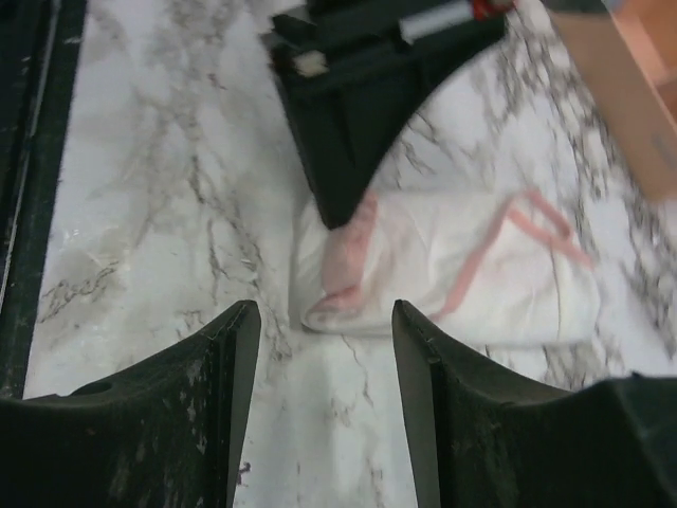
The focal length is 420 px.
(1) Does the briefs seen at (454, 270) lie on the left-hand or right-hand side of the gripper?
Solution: Right.
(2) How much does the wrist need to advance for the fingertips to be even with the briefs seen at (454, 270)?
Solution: 0.072 metres.
